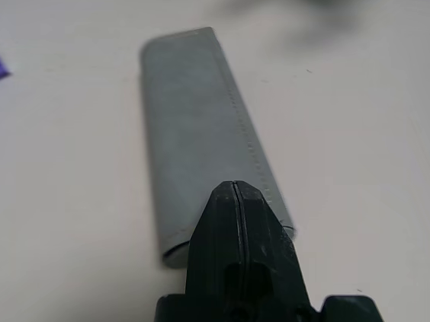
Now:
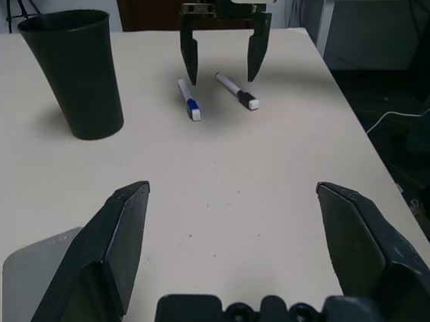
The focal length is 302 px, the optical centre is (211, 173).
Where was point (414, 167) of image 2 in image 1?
out of view
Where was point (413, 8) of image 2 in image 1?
out of view
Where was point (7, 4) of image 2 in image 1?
out of view
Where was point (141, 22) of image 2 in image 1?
out of view
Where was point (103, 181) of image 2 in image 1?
[222, 16]
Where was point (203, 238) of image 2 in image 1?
[323, 73]
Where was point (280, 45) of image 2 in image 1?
out of view
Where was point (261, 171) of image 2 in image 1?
[394, 29]
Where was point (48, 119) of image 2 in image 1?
out of view
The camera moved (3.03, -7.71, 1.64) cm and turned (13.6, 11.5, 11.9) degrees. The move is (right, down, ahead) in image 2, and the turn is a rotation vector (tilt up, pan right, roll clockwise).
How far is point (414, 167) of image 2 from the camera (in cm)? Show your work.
Same point in image 1: out of view, so can't triangulate
Depth by eye ≈ 145.0 cm
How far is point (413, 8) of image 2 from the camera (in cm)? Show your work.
Same point in image 1: out of view, so can't triangulate
Depth by eye ≈ 189.2 cm
